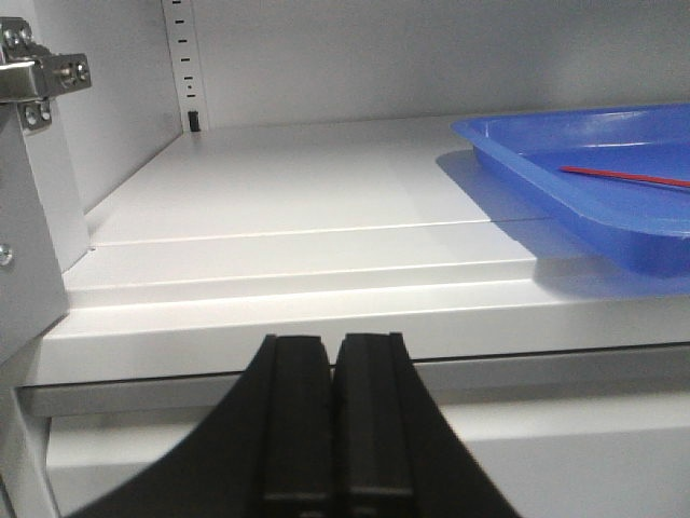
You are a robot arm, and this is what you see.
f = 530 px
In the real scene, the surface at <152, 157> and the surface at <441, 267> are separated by 14.1 inches, point to point.
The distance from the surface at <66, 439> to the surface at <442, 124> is 18.5 inches.
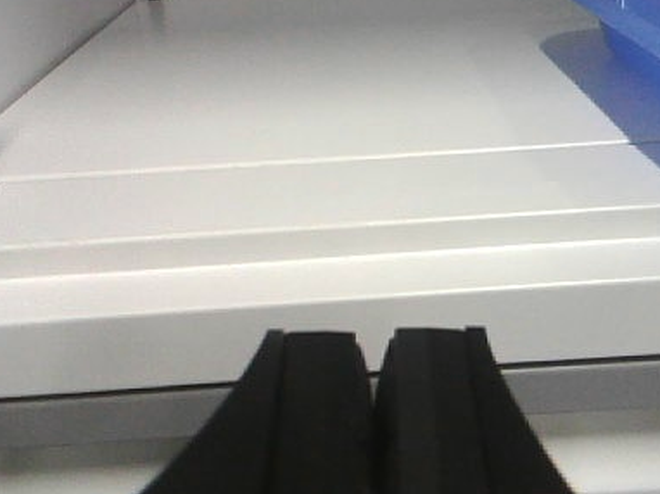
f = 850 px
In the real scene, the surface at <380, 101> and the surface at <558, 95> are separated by 3.0 inches, point to point.
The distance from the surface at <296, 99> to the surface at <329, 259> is 5.8 inches.
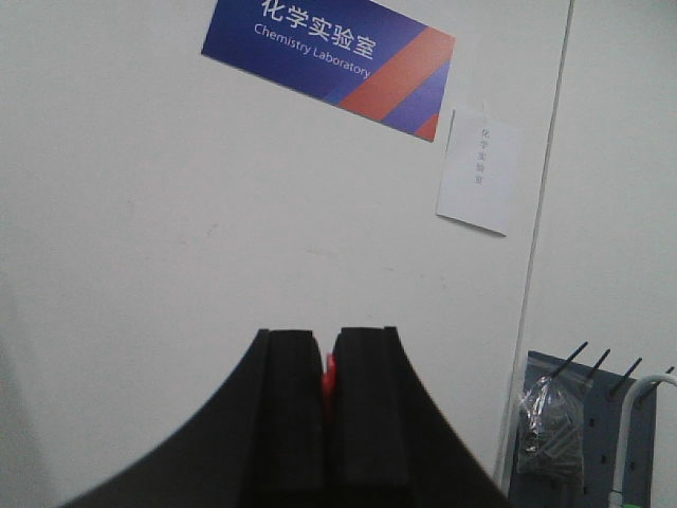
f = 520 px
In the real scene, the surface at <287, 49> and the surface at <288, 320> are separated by 24.5 inches, point to point.
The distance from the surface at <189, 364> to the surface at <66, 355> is 9.1 inches.
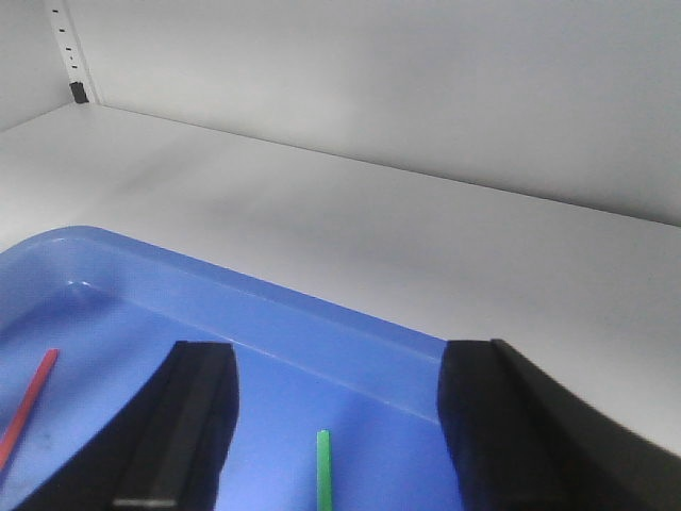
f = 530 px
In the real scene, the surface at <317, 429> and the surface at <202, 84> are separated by 15.3 inches, point to point.
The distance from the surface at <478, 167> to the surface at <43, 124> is 18.2 inches.
